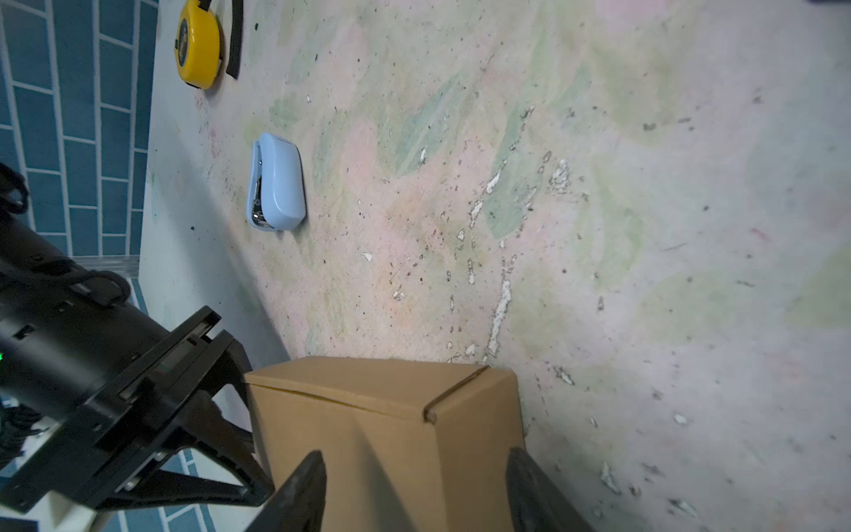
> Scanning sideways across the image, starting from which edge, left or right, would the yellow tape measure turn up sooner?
left
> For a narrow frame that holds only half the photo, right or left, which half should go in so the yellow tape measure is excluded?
right
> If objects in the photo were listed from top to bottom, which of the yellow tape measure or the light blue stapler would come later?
the light blue stapler
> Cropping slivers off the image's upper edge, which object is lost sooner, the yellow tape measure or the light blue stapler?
the yellow tape measure
